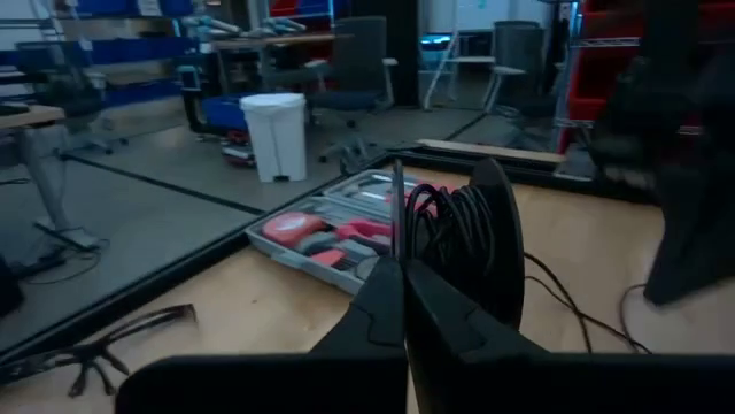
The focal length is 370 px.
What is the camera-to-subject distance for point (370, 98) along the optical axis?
2.918 m

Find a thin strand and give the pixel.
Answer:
[397, 207]

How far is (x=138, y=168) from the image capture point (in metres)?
3.236

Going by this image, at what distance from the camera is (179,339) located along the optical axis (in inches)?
12.21

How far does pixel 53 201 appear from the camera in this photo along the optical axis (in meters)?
2.067

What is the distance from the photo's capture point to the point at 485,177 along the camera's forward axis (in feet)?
0.481

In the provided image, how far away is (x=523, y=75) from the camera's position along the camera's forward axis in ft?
9.491

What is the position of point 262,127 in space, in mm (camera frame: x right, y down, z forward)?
(-741, -572, 2560)

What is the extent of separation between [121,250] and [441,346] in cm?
232.5

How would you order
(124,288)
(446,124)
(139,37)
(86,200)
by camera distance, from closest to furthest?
(124,288)
(86,200)
(446,124)
(139,37)

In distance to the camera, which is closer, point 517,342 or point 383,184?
point 517,342

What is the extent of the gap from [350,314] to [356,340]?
10 mm

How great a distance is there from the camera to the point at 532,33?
10.033 ft

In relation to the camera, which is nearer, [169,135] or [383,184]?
[383,184]

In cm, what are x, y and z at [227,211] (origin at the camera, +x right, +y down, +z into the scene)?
(-90.3, 0.6, 236.2)

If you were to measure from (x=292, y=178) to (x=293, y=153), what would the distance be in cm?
20.7

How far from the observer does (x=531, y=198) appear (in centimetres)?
52.7

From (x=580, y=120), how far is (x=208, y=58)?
126.34 inches
